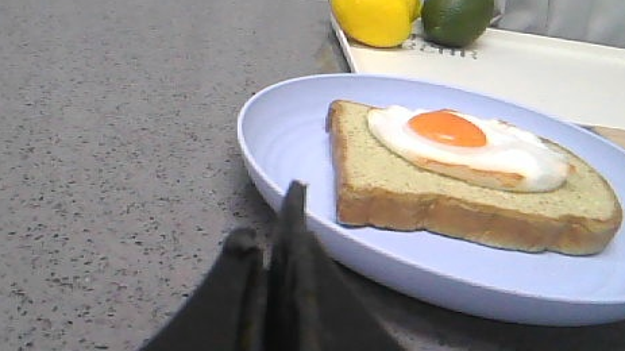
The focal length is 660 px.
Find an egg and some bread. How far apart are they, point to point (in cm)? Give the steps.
Egg: at (489, 153), depth ≈ 32.9 cm
Bread: at (381, 191), depth ≈ 29.8 cm
Offset in the image plane ≈ 6.0 cm
Depth offset = 32.9 - 29.8 = 3.1 cm
Distance = √(offset in the image plane² + depth offset²) = √(6.0² + 3.1²) = 6.8 cm
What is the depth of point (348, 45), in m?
0.60
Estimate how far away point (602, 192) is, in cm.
33.4
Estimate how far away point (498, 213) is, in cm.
30.0
